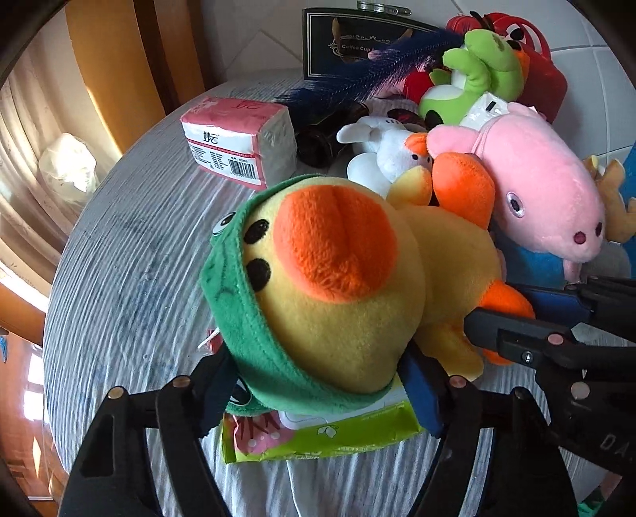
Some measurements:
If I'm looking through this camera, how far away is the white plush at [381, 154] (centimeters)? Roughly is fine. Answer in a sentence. The z-distance from the camera to the white plush at [381, 154] is 17 cm.
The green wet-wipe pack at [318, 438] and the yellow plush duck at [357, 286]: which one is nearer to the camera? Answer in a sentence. Out of the green wet-wipe pack at [318, 438] and the yellow plush duck at [357, 286], closest to the camera is the yellow plush duck.
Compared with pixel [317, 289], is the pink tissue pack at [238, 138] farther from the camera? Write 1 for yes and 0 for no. 1
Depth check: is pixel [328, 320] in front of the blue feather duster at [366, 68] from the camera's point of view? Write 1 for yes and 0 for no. 1
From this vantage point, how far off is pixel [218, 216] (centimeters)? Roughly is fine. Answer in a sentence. The depth of pixel [218, 216] is 21 cm.
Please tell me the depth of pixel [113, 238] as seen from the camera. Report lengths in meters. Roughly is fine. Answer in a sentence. From the viewpoint of this photo, pixel [113, 238] is 0.20 m away.
